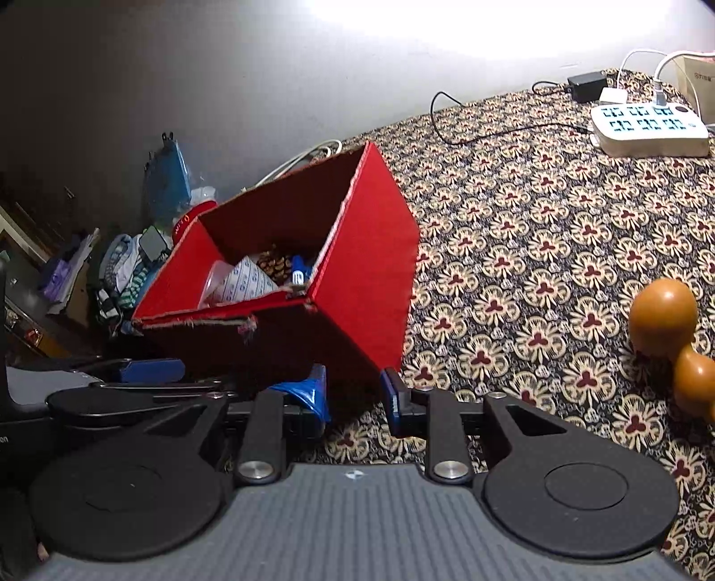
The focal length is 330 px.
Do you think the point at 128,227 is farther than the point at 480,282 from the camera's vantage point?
Yes

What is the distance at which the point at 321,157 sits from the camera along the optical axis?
692mm

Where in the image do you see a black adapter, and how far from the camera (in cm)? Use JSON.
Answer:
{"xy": [587, 85], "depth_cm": 34.7}

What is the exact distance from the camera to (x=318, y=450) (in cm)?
26.5

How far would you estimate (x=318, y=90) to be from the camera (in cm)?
61.7

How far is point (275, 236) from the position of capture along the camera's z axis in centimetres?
42.6

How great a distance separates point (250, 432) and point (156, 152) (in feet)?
3.540

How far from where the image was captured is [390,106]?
1.987ft

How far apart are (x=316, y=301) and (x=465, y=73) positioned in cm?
56.4

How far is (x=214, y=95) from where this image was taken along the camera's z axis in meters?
0.669

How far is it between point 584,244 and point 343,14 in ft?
1.871

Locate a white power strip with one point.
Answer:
(650, 129)

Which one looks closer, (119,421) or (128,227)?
(119,421)

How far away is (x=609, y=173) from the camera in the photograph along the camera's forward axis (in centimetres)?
27.4

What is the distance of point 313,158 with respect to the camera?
2.324ft

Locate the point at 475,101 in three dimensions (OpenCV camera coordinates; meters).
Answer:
(0.231, -0.367, 0.535)

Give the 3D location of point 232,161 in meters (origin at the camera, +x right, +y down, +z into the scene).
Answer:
(-0.344, -0.360, 0.828)

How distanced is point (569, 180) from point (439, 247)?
0.581ft

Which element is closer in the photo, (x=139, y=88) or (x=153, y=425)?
(x=153, y=425)
